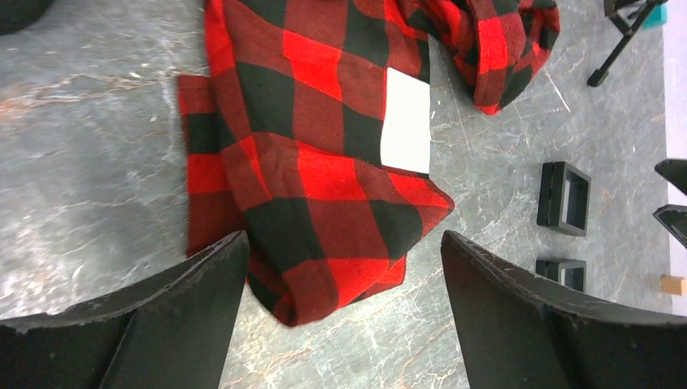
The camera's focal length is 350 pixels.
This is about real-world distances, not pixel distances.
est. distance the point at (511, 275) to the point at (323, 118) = 144 mm
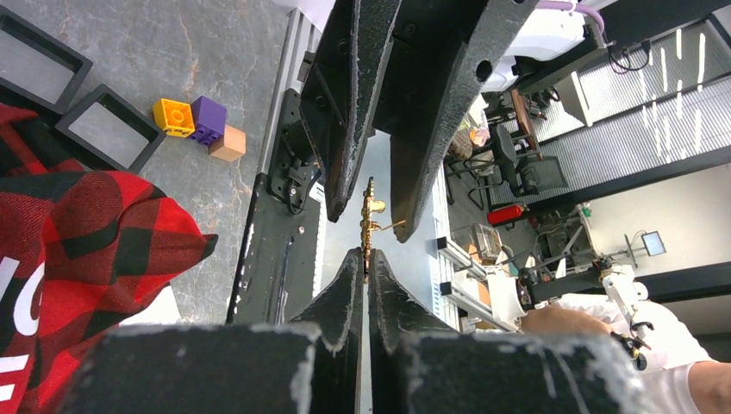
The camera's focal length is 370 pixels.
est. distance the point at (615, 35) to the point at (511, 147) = 2408 mm
